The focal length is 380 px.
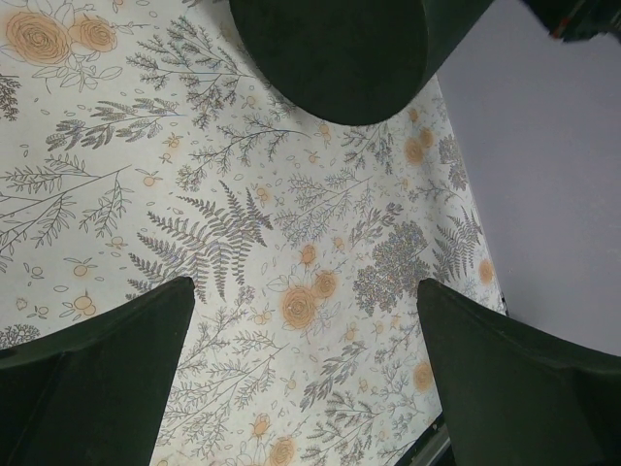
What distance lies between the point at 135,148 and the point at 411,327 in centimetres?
38.3

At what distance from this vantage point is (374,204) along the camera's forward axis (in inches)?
18.59

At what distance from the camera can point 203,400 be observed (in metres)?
0.33

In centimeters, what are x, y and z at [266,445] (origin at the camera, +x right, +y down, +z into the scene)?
(-4.4, 19.7, 35.7)

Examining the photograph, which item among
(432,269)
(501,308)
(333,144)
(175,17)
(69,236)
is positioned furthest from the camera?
(501,308)

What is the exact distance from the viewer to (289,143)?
0.41 meters

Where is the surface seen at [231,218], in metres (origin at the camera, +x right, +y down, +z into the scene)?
(-0.077, -0.018, 0.358)

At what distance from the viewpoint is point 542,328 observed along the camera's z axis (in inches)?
26.81

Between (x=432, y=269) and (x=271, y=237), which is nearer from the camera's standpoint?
(x=271, y=237)

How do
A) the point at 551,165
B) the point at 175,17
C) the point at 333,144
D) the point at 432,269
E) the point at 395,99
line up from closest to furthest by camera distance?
the point at 395,99 < the point at 175,17 < the point at 333,144 < the point at 432,269 < the point at 551,165

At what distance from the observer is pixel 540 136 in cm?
57.0

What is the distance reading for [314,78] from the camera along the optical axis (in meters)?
0.35

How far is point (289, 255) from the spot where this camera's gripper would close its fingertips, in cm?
24.4

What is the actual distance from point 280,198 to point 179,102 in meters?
0.13

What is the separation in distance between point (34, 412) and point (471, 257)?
0.60 meters

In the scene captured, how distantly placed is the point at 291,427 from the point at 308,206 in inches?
8.97

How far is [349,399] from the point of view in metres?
0.42

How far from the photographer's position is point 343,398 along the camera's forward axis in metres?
0.42

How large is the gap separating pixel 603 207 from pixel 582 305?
0.17 m

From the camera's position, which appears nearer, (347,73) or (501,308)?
(347,73)

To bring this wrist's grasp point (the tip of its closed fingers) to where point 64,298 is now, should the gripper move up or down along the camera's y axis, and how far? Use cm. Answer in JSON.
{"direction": "down", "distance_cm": 2.6}

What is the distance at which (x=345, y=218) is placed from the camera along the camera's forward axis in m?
0.44

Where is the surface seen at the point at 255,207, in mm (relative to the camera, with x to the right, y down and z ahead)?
(-57, -31, 374)

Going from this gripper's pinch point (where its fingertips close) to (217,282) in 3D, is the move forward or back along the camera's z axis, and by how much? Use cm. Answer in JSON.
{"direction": "forward", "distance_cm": 19.5}

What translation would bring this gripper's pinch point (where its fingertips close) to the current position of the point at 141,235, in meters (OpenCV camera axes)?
(-0.138, -0.021, 0.160)

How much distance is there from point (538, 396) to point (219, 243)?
0.31m

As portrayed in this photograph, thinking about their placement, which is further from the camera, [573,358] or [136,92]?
[136,92]
